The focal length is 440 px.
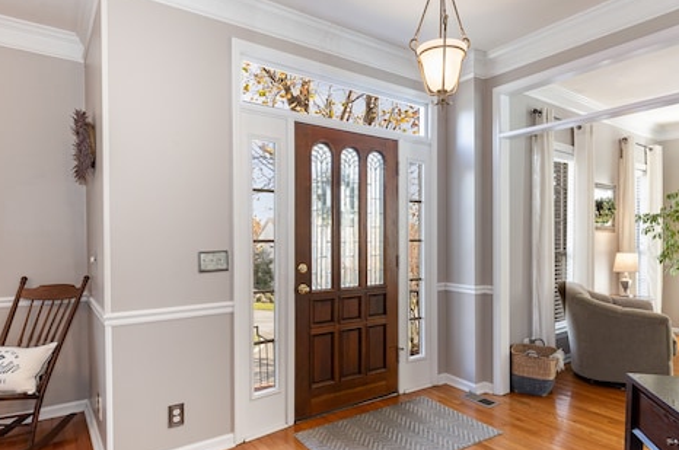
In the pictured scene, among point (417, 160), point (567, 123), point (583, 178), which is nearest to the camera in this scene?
point (567, 123)

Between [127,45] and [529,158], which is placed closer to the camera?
[127,45]

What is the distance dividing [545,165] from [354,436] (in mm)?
2992

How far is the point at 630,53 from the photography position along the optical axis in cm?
285

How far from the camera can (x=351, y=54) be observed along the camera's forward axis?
349 cm

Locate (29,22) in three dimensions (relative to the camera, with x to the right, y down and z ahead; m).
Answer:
(-2.13, -1.39, 3.38)

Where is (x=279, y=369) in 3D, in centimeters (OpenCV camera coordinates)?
(-41, 101, 308)

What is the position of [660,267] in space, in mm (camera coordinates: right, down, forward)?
(4327, 568, 5557)

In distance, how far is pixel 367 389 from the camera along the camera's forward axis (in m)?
3.49

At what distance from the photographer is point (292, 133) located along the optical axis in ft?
10.4

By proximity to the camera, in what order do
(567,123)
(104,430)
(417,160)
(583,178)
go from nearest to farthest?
(104,430) < (567,123) < (417,160) < (583,178)

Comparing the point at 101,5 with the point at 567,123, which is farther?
the point at 567,123

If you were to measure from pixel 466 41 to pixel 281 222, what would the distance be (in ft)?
5.48

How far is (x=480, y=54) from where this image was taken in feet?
12.0

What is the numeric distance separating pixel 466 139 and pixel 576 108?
6.05 feet

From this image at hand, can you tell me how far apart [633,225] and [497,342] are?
299cm

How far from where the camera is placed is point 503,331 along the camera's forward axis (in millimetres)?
3583

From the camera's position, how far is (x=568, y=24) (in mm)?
3128

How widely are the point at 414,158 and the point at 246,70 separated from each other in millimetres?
1520

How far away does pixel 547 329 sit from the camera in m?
4.02

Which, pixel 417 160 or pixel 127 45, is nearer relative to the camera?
pixel 127 45

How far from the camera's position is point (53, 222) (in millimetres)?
3495

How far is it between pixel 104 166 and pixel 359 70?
1.96 meters
